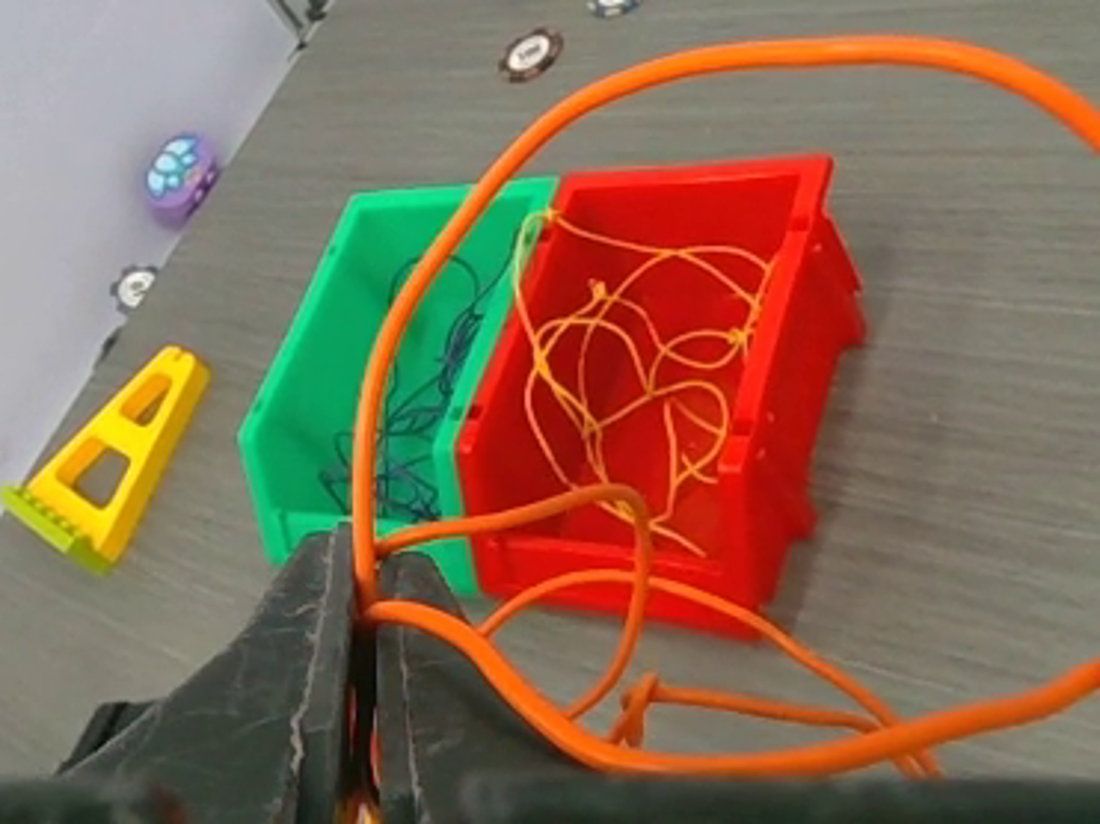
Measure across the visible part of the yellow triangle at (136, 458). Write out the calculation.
Actual span ≈ 11.3 cm
Edges: (46, 539), (197, 405)
Apparent span = √((197 - 46)² + (539 - 405)²) = 202 px
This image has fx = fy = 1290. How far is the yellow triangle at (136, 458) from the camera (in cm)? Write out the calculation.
Distance from the camera = focal length × actual span / apparent span = 1290 × 11.3 / 202 = 72.2 cm
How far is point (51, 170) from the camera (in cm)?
86.1
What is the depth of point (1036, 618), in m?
0.431
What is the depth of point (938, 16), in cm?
60.0
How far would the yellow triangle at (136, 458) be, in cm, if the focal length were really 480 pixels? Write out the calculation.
Distance from the camera = focal length × actual span / apparent span = 480 × 11.3 / 202 = 26.9 cm
